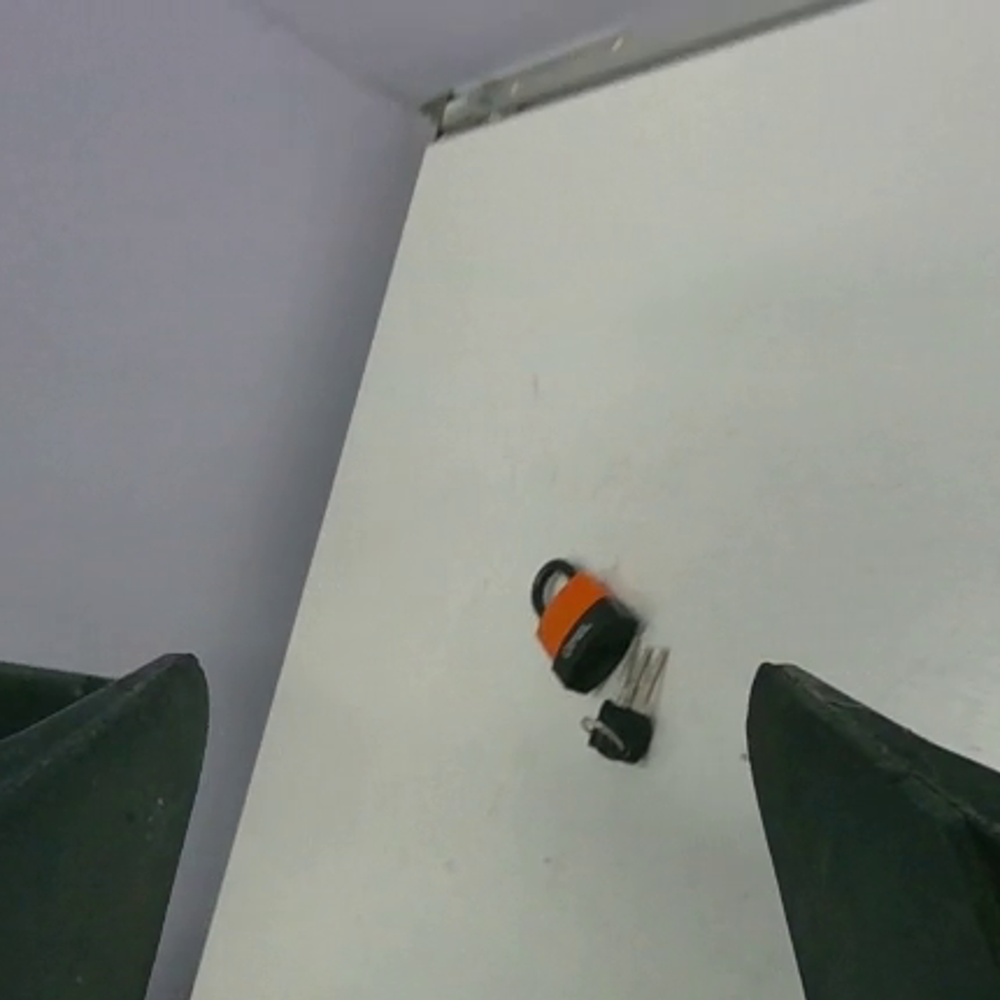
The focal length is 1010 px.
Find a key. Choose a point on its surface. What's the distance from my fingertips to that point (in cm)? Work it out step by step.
Where the fingertips would meet: at (474, 681), depth ~ 14.9 cm
Key: at (622, 726), depth ~ 45.5 cm
Forward = object depth - fingertip depth = 45.5 - 14.9 = 30.6 cm
Right of the fingertips ~ 6.0 cm
Down from the fingertips ~ 5.8 cm
Straight-line distance = sqrt(forward**2 + right**2 + down**2) = sqrt(30.6**2 + 6.0**2 + 5.8**2) = 31.7 cm
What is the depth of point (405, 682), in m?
0.60
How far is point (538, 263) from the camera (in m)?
0.61
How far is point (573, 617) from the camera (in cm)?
48.4
